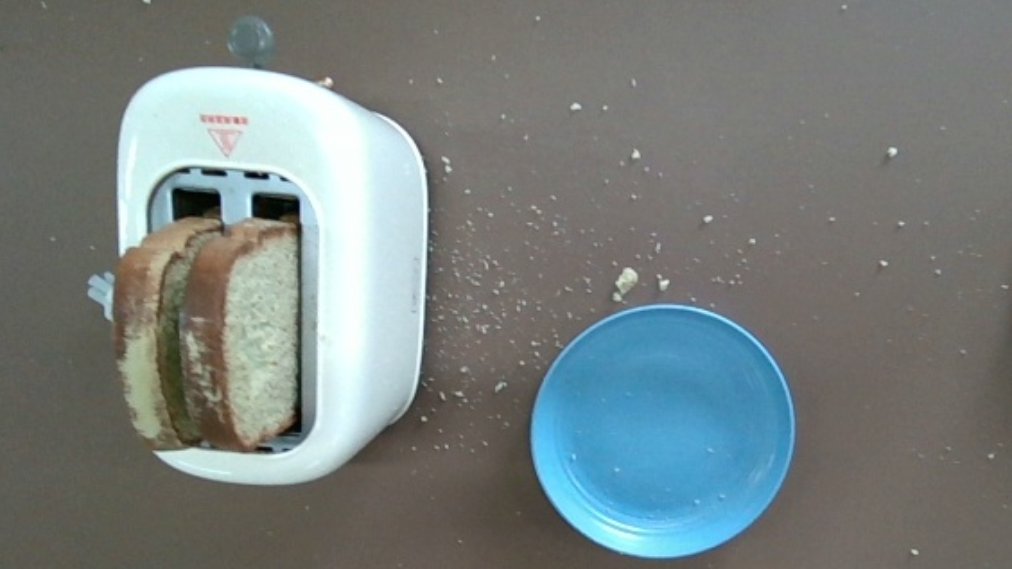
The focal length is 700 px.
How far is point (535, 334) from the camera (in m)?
0.529
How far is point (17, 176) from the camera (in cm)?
50.2
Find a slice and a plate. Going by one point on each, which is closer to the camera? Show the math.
Slice: at (241, 293), depth ≈ 30.7 cm
Plate: at (664, 410), depth ≈ 53.8 cm
Depths: 30.7 < 53.8
Closer to the camera: slice
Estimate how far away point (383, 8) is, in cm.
48.0
